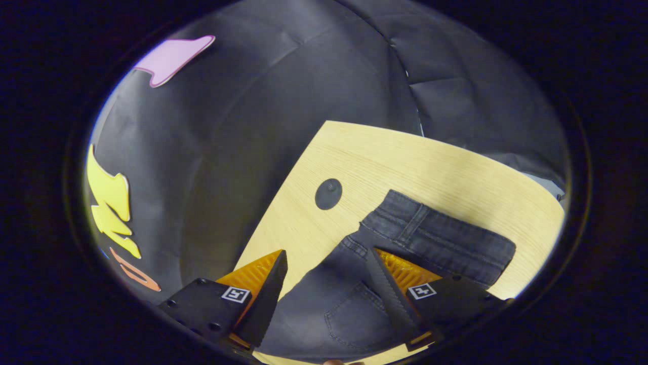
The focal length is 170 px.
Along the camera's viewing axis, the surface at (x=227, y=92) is 22 centimetres out.
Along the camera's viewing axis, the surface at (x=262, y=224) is 36 centimetres out.
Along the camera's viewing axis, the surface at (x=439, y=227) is 12 centimetres out.
